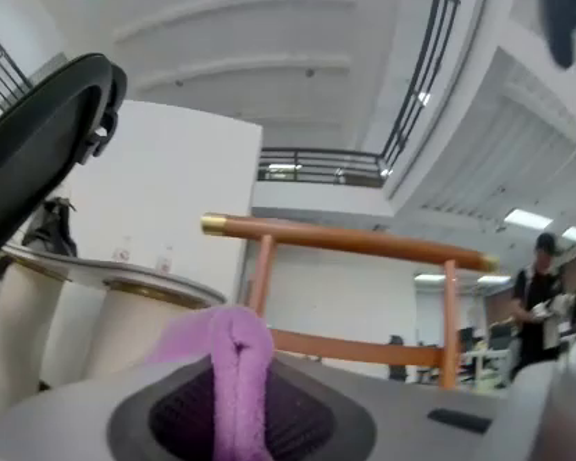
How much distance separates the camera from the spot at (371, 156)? 3.409 m
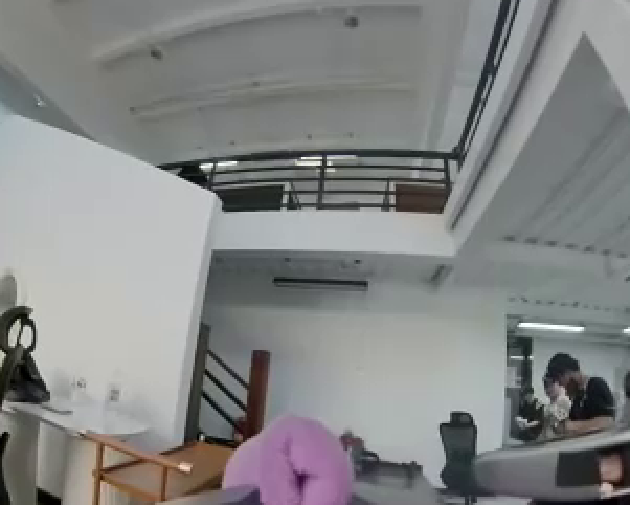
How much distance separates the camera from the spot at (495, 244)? 2.858 m
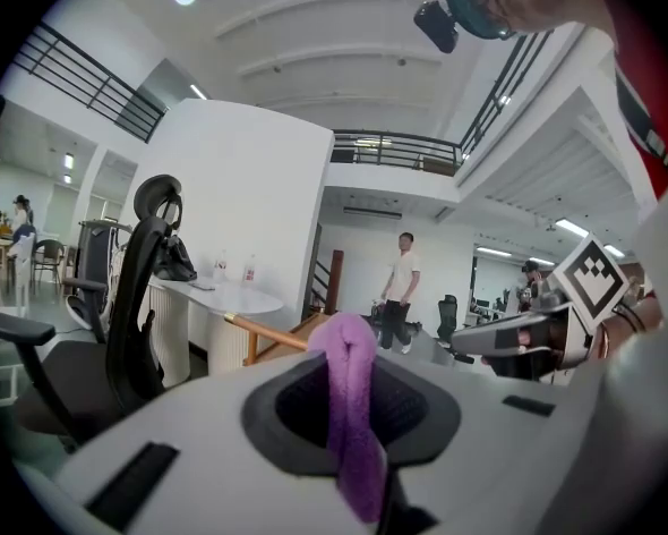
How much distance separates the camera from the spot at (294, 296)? 1.050 m
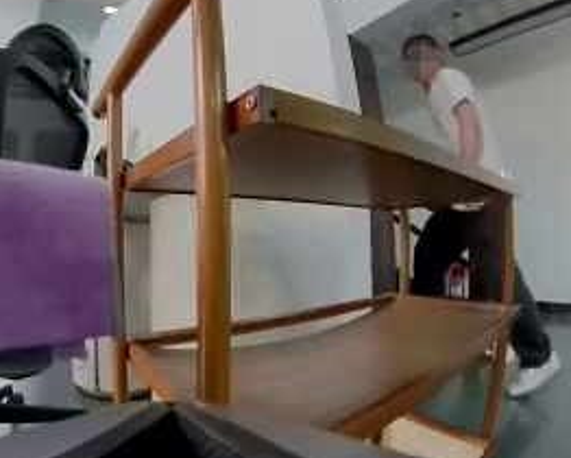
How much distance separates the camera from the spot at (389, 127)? 0.238 m
